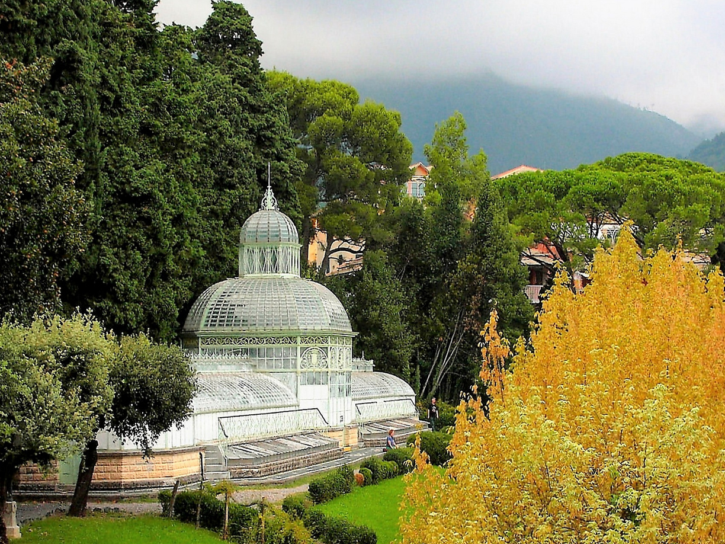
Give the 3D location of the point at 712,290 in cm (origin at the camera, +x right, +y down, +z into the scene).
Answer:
(682, 35, 1964)

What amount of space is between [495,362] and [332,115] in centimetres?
3783

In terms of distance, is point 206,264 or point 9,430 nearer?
point 9,430

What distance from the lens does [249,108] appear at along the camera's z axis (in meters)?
43.8

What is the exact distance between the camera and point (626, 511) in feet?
35.8

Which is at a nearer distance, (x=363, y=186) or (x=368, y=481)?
(x=368, y=481)

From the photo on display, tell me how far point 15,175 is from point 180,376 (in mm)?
5697

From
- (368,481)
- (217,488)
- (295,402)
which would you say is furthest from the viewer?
(295,402)

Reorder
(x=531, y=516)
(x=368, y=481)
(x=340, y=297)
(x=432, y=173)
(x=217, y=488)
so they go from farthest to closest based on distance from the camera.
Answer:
(x=432, y=173) → (x=340, y=297) → (x=368, y=481) → (x=217, y=488) → (x=531, y=516)

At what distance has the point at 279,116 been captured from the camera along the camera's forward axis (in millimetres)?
45003

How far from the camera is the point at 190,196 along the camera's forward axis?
115 feet

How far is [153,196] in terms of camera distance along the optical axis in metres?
32.5

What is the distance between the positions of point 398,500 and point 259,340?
36.1ft

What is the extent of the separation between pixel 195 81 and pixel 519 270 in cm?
1962

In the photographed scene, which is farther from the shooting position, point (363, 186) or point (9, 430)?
point (363, 186)

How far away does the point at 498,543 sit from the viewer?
10894mm

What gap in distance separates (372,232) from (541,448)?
41728 millimetres

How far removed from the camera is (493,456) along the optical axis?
12.7 meters

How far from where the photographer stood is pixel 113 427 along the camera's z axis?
867 inches

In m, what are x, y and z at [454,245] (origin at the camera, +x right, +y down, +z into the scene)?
(4.83, -1.42, 52.94)

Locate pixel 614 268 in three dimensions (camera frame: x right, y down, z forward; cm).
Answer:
(444, -6, 1775)

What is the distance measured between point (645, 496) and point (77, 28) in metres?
24.6

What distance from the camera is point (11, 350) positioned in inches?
684
